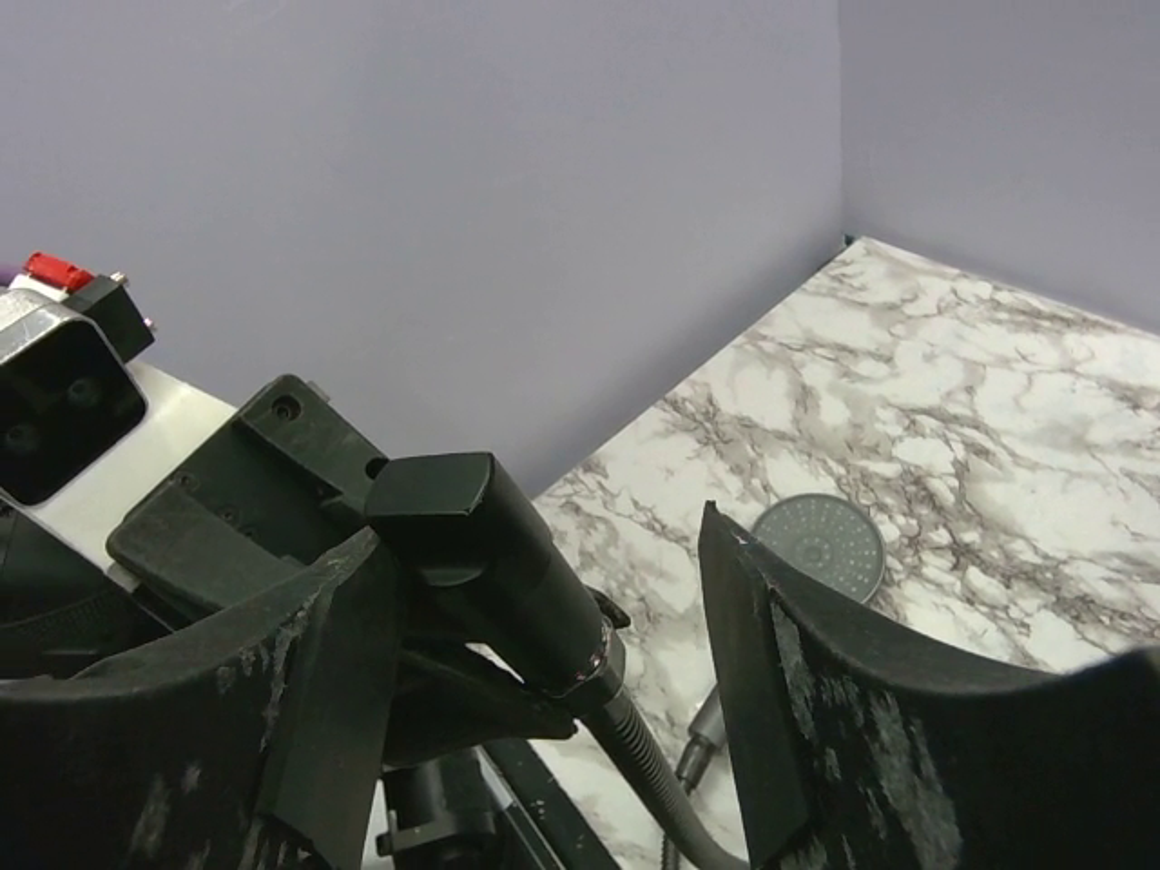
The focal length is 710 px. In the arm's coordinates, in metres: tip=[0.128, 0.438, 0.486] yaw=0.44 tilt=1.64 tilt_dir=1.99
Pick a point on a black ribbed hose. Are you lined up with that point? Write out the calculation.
Black ribbed hose: at (618, 725)
Going straight down, the gripper lands at: (593, 607)
Gap right in the picture ≈ -0.002 m
Gap up in the picture ≈ -0.016 m
Picture right, in the arm's axes = (cos(yaw), sin(yaw)) = (cos(0.44), sin(0.44)) = (0.905, 0.426)
Picture up, in the arm's axes = (-sin(yaw), cos(yaw)) = (-0.426, 0.905)
Move = gap right × picture right + gap up × picture up = -0.002 × (0.905, 0.426) + (-0.016) × (-0.426, 0.905) = (0.005, -0.015) m
Goal = tip + move = (0.128, 0.438) + (0.005, -0.015) = (0.133, 0.423) m
Distance to move = √(0.005² + (-0.015)²) = 0.016 m
Lined up (within 0.02 m)? 0.016 < 0.02, so yes
